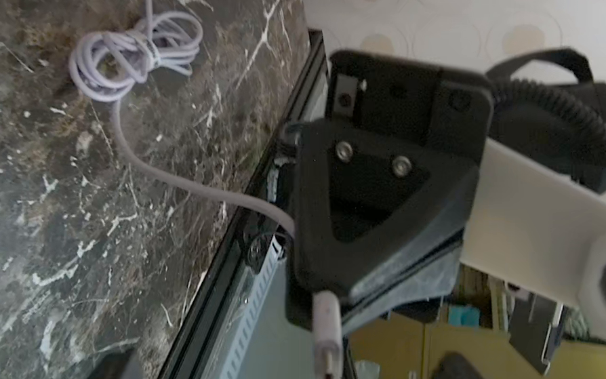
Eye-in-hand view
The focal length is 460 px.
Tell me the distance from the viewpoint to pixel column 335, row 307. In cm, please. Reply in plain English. Measured from the camera, pixel column 335, row 307 is 11.3cm away.
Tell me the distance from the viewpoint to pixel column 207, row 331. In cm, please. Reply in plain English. Measured from the camera, pixel column 207, row 331 is 45.1cm away.
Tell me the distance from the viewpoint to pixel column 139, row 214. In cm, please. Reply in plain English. Measured from the camera, pixel column 139, row 214 is 33.9cm away.
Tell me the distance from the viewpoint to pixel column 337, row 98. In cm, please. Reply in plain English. Measured from the camera, pixel column 337, row 98 is 19.4cm away.
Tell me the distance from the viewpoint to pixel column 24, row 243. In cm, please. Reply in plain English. Measured from the camera, pixel column 24, row 243 is 24.8cm away.
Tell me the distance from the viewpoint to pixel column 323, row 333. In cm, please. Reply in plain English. Measured from the camera, pixel column 323, row 333 is 10.6cm away.
